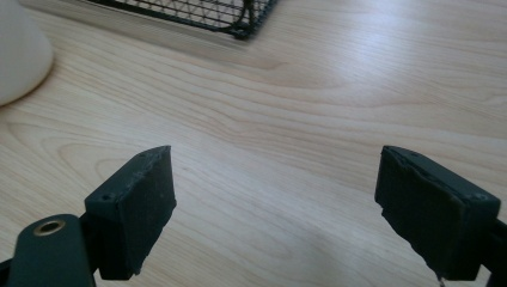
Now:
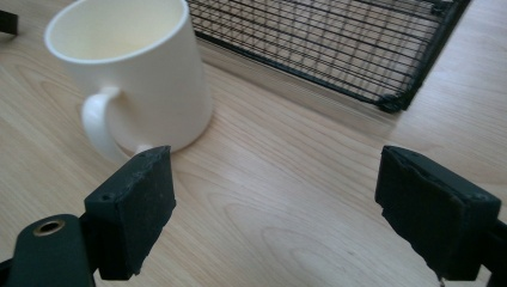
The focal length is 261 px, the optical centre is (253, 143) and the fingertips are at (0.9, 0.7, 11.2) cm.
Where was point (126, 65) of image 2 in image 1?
out of view
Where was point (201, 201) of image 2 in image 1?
[33, 147]
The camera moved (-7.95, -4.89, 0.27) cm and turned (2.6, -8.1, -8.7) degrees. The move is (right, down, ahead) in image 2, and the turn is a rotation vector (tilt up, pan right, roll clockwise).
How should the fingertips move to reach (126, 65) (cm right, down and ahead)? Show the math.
Match in image 1: out of view, so can't triangulate
Estimated depth ≈ 13.1 cm
Right of the camera = (x - centre x) · depth / focal length = (126 - 253) · 13.1 / 261 = -6.4 cm
Down from the camera = (y - centre y) · depth / focal length = (65 - 143) · 13.1 / 261 = -3.9 cm
Offset = (right, down, depth) - fingertips = (-6.4, -3.9, 13.1) - (0.9, 0.7, 11.2) = (-7.3, -4.6, 1.9) cm
Would the fingertips close on that exact spot? no
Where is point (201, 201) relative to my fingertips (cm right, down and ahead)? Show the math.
Match in image 1: (33, 147)
Lens distortion: small
Corrected for the turn = (33, 147) rotated by (-2.6, 8.1, 8.7) degrees = (91, 130)
Disparity in x = 91 - 201 = -110 px
Pixels from centre = 91 - 253 = -162 px
Depth = (focal length · move right - pixels from centre · move ahead) / disparity = (261 · (-7.95) - (-162) · 0.27) / (-110) = (-2074.95 - (-43.74)) / (-110) = -2031.21 / (-110) = 18.5 cm
Right of the camera = (x - centre x) · depth / focal length = (201 - 253) · 18.5 / 261 = -3.7 cm
Down from the camera = (y - centre y) · depth / focal length = (201 - 143) · 18.5 / 261 = 4.1 cm
Offset = (right, down, depth) - fingertips = (-3.7, 4.1, 18.5) - (0.9, 0.7, 11.2) = (-4.6, 3.4, 7.3) cm
Would the fingertips close on that exact spot? no
